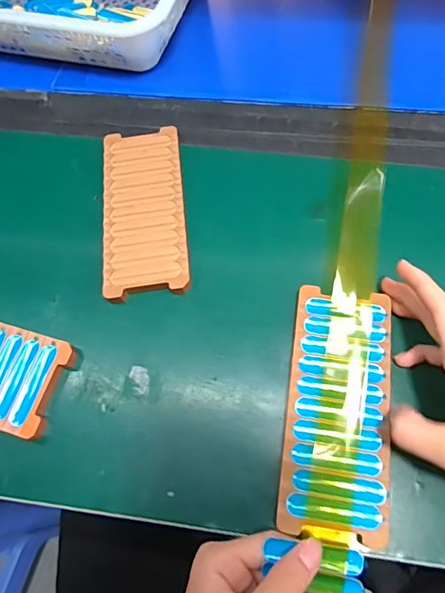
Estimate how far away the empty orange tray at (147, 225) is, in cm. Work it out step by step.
Opposite edges: (109, 133), (124, 299)
Real size: about 15.9 cm
Size in pixels = sqrt((124 - 109)^2 + (299 - 133)^2) = 167 px
Focal length: about 470 px
Distance = focal length * real size / size in pixels = 470 * 15.9 / 167 = 44.7 cm
